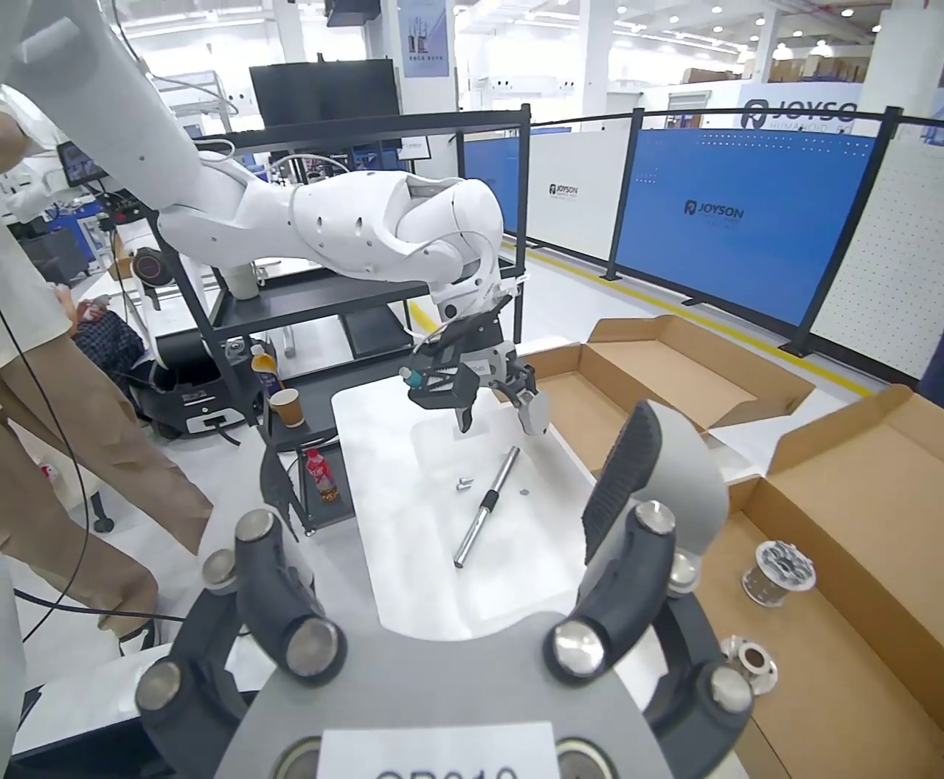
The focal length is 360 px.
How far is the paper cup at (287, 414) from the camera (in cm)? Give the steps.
Physical size ~ 12.1 cm
Edge pixels: (281, 390), (291, 428)
Size in pixels = sqrt((291 - 281)**2 + (428 - 390)**2) = 39 px
Distance = focal length * physical size / size in pixels = 360 * 12.1 / 39 = 111.7 cm
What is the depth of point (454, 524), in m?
0.47
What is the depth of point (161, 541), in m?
1.21
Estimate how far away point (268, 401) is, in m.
1.14
